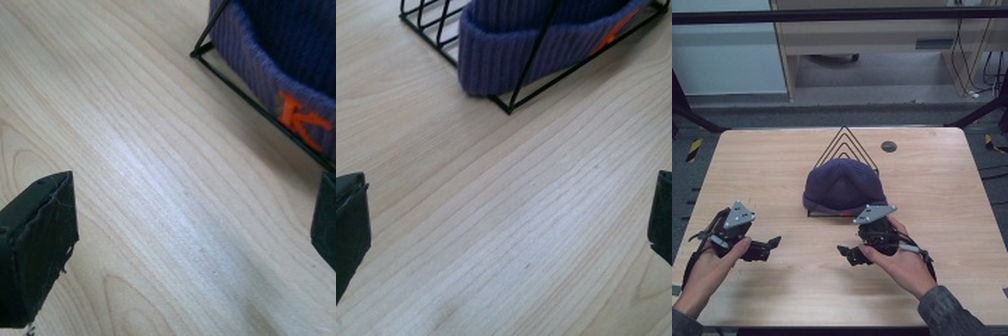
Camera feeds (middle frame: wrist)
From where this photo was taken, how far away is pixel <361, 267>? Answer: 172 mm
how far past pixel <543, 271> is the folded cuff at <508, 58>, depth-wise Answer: 32 mm
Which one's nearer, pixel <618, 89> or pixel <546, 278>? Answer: pixel <546, 278>
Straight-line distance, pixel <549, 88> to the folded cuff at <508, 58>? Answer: 52 mm
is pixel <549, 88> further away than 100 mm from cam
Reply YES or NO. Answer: YES
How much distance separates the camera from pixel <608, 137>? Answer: 224 mm
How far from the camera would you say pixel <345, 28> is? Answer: 286 mm
